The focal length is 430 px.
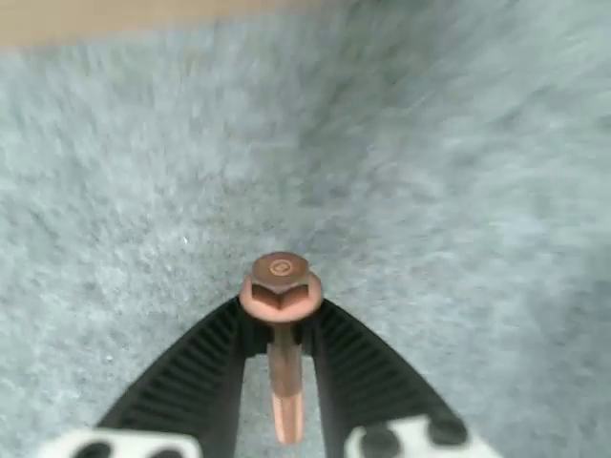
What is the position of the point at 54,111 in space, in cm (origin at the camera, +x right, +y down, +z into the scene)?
(-10.7, -5.1, 18.6)

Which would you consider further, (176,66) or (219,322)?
(176,66)

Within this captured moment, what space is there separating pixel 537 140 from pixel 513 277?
0.235ft

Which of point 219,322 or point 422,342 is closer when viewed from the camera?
point 219,322

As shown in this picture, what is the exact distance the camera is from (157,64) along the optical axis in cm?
18.5

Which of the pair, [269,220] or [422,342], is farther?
[422,342]

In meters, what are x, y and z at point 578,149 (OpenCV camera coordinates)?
(0.137, -0.040, 0.216)

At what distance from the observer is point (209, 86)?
7.47 inches

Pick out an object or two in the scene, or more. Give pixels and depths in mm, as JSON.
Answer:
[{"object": "copper bolt", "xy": [279, 285], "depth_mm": 112}]

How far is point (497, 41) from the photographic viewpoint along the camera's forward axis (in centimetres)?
19.8

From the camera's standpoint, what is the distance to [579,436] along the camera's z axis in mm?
264

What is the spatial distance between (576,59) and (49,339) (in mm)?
286

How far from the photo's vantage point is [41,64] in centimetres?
18.0

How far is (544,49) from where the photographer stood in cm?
20.1

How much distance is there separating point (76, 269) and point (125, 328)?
0.037 meters

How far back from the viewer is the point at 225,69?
18.9cm

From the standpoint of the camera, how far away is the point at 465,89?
0.664 feet

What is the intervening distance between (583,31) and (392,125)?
0.326 ft
